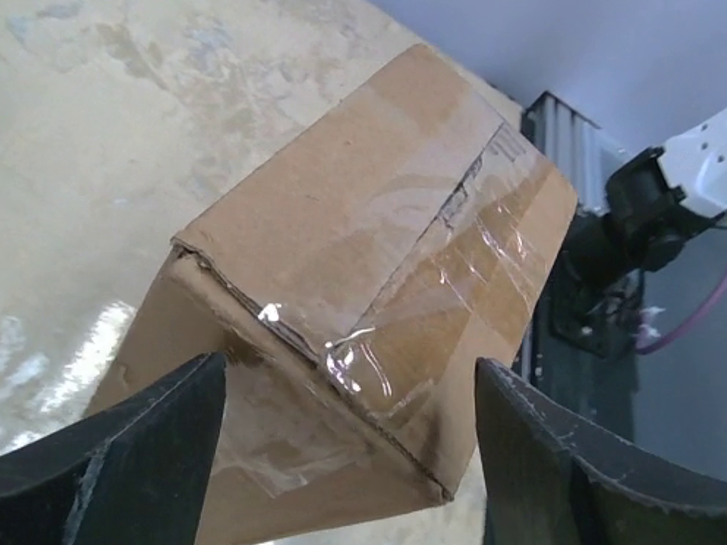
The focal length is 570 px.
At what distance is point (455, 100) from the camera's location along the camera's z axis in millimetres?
236

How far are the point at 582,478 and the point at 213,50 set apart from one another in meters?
0.516

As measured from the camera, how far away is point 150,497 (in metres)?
0.099

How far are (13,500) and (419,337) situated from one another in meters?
0.119

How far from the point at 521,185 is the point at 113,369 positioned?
16.9 centimetres

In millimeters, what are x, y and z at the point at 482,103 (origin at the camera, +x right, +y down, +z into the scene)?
(52, -73, 245)

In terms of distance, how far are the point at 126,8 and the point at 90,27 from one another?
0.144ft

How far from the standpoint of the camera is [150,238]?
39.1 cm

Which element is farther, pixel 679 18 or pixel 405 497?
pixel 679 18

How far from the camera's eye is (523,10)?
69.9 centimetres

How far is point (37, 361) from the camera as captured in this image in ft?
1.050

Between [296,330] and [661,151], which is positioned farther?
[661,151]

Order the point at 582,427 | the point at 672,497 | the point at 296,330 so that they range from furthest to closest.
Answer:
the point at 296,330, the point at 582,427, the point at 672,497

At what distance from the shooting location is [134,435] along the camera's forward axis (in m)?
0.093

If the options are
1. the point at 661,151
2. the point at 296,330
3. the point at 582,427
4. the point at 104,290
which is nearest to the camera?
the point at 582,427

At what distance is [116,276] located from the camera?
0.366 metres

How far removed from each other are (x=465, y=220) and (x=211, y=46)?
399mm

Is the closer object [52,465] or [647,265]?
[52,465]

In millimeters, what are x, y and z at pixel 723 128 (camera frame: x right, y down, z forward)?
(286, -115, 442)

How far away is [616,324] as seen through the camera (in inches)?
22.91

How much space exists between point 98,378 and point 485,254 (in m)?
0.245

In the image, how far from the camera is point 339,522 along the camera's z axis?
186 mm

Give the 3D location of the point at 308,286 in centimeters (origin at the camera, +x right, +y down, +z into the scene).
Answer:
(-1.5, 0.4, 15.6)
